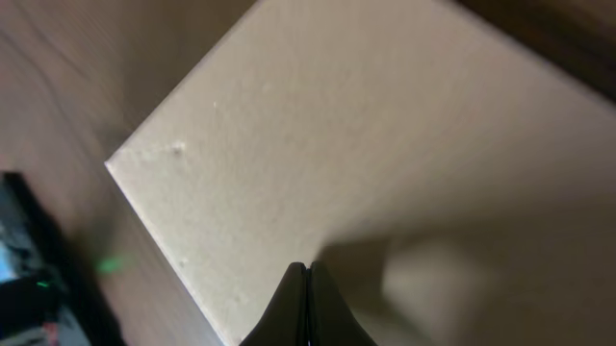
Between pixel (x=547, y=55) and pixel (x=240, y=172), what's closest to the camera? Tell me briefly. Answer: Pixel (x=240, y=172) is the nearer one.
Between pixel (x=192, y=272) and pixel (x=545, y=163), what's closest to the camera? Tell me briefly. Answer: Pixel (x=545, y=163) is the nearer one.
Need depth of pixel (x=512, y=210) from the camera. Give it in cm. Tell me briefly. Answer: About 8.3 cm.
